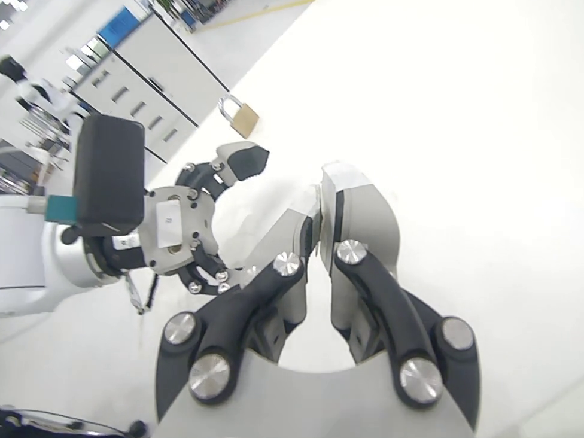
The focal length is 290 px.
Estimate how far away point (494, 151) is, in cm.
20.0
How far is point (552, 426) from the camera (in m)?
0.114
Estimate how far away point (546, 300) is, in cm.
14.0
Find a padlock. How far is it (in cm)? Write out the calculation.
Location: (245, 119)
Endpoints: (221, 97), (252, 128)
Apparent size = sqrt((252 - 221)**2 + (128 - 97)**2) = 44 px
Actual size ~ 6.8 cm
Depth = focal length * actual size / apparent size = 290 * 6.8 / 44 = 44.8 cm
